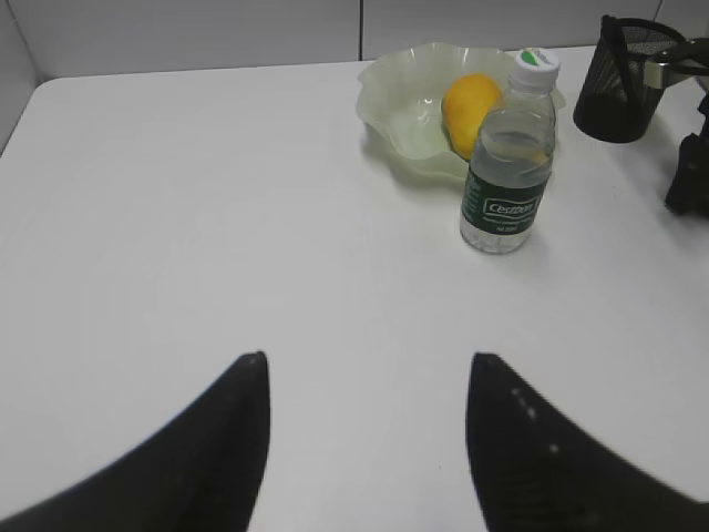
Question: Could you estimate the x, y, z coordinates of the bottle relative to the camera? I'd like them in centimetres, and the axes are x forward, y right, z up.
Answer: 41.0, 11.8, 6.4

